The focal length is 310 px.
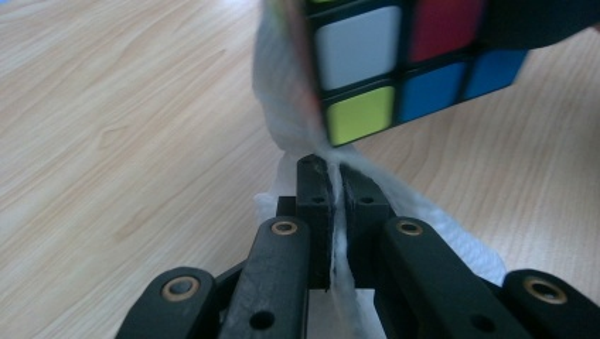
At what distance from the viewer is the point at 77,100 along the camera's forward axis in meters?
0.20

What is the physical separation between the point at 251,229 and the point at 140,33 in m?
0.19

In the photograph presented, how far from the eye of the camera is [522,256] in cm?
15.6

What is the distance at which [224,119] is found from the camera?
0.20 meters

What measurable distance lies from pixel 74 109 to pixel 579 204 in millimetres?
313

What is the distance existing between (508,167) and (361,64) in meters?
0.17

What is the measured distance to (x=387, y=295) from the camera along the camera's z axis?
0.07 m

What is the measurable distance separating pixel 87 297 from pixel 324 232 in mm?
130

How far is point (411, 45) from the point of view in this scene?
62 mm

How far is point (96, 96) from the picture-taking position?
20.6cm

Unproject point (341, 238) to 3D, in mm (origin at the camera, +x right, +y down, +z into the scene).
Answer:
(12, 19, 84)

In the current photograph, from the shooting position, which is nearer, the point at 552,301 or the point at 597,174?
the point at 552,301

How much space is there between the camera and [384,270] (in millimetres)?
74

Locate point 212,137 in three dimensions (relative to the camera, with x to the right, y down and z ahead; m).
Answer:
(-0.053, -0.020, 0.190)

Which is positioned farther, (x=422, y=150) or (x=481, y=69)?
(x=422, y=150)

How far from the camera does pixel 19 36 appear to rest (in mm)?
237

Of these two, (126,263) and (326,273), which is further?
(126,263)

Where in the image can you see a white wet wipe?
(283, 120)
